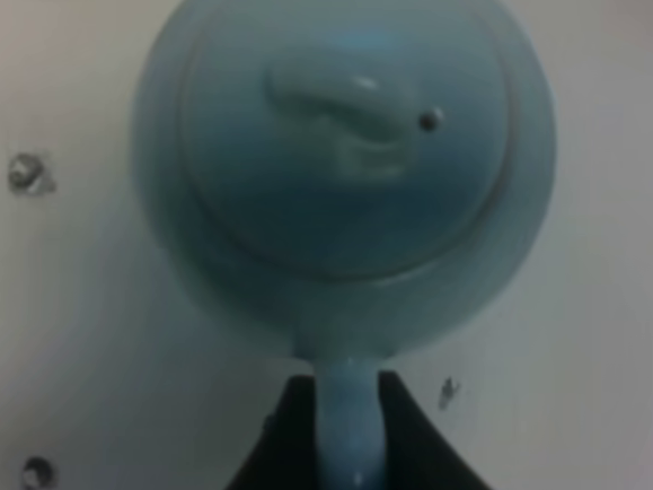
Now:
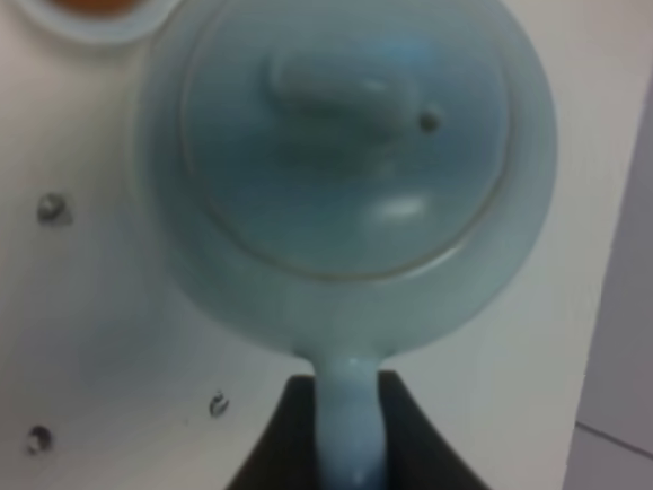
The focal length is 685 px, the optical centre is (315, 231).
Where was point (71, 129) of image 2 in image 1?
[44, 65]
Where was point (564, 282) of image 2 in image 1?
out of view
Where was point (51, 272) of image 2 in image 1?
[33, 258]
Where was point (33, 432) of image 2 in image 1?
[29, 466]
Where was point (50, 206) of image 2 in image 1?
[24, 170]
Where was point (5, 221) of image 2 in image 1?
out of view
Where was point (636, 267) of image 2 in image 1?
out of view
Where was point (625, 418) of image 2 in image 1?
out of view
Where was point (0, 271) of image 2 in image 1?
out of view
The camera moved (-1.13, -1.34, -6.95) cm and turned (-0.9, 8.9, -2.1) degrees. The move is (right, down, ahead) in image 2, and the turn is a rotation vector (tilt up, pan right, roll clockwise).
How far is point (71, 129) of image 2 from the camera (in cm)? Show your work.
Match in image 1: (44, 65)
Lens distortion: small
With the camera's turn undone = (44, 65) rotated by (0.9, -8.9, 2.1) degrees = (-82, 27)
Shift in x = -82 - 71 = -153 px
Pixels from centre = -82 - 315 = -397 px
Depth = (focal length * move right - pixels from centre * move ahead) / shift = (685 * (-1.13) - (-397) * (-6.95)) / (-153) = (-774.05 - 2759.15) / (-153) = -3533.2 / (-153) = 23.1 cm
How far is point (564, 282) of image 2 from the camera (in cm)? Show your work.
Match in image 1: out of view, so can't triangulate
Depth: about 41.3 cm
